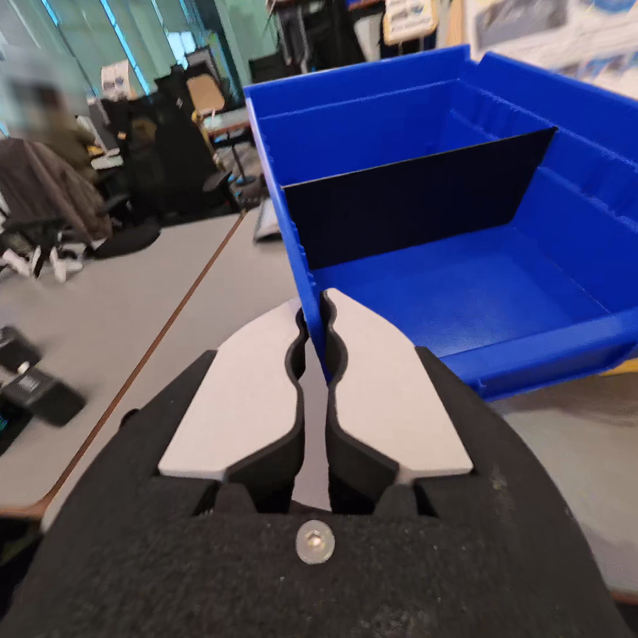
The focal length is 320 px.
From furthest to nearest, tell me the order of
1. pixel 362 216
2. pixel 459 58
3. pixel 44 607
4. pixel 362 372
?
pixel 459 58, pixel 362 216, pixel 362 372, pixel 44 607

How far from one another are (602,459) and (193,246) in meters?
0.83

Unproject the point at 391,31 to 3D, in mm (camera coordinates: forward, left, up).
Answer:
(2216, -500, 1982)

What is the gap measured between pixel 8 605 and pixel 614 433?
1330 millimetres

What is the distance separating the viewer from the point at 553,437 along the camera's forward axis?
0.903 feet

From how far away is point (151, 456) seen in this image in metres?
0.07

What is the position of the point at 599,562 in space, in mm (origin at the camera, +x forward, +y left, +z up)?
(212, -187, -163)

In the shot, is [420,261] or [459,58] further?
[459,58]

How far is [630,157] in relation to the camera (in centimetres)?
18.4

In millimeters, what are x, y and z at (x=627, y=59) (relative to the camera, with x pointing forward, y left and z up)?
(457, -440, 370)

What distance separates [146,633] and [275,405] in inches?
1.67

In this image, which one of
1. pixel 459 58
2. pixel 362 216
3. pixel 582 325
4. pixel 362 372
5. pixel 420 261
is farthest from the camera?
pixel 459 58

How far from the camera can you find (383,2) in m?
2.75

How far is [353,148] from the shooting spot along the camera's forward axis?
327mm

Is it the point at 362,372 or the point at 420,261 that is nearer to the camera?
the point at 362,372

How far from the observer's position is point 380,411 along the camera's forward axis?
0.07 metres

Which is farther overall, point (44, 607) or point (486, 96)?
point (486, 96)

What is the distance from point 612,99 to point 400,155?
182 millimetres

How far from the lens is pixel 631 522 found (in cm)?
22.3

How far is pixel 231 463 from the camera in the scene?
6.4cm

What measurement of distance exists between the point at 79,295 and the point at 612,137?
927 mm

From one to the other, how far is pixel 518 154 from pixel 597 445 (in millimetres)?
241

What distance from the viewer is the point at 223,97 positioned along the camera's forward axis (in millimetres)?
2412
